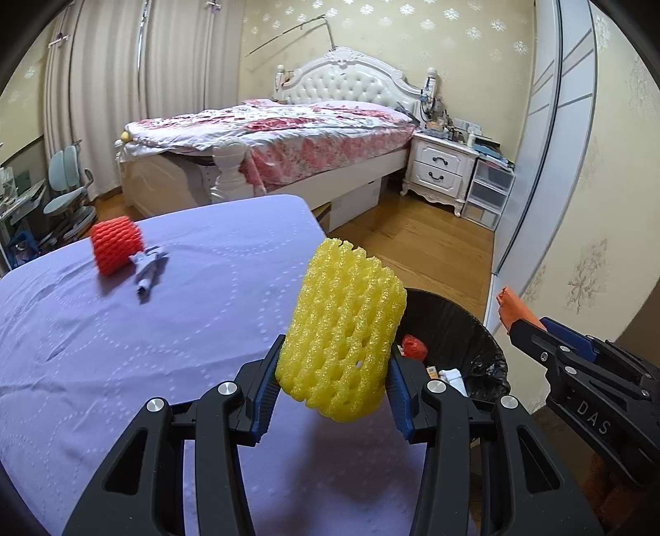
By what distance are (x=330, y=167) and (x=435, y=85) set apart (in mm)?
1550

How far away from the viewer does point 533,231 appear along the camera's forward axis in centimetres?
77.5

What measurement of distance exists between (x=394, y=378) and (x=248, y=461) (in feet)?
0.328

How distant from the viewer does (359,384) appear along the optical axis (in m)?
0.082

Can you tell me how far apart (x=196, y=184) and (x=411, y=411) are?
98.4 centimetres

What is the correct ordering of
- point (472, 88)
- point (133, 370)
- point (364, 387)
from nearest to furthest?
point (364, 387)
point (133, 370)
point (472, 88)

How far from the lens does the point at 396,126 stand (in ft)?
4.810

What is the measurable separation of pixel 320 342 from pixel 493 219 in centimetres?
206.7

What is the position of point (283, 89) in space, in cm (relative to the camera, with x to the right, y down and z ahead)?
(-57.8, -222.6, 235.0)

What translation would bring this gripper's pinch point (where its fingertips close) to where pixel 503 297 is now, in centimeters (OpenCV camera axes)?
(11.8, -2.1, 1.5)

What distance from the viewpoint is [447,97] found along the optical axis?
162.1 centimetres

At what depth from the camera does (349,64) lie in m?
1.837

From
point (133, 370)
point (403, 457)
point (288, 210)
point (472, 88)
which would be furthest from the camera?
point (472, 88)

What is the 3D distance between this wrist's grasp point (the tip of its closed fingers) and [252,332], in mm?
76

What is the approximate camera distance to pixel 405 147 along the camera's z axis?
66.10 inches

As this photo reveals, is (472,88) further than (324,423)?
Yes

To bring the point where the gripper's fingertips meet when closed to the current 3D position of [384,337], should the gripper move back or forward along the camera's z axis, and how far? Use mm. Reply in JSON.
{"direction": "back", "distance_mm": 39}

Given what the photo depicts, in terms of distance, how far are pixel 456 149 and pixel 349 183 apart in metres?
0.968

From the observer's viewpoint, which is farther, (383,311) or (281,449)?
(281,449)

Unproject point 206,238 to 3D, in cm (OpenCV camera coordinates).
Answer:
(-14.8, -4.5, 26.9)

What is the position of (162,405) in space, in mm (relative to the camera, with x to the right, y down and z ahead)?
(-54, 41, 59)

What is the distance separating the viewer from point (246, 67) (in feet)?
7.653

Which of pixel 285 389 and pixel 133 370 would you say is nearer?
pixel 285 389

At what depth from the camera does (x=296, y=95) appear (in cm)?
230.5

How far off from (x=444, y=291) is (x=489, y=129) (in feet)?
5.249

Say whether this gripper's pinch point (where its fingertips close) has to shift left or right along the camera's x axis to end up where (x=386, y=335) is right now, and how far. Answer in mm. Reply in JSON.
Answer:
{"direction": "right", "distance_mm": 21}

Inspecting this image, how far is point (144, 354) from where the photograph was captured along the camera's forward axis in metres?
0.150
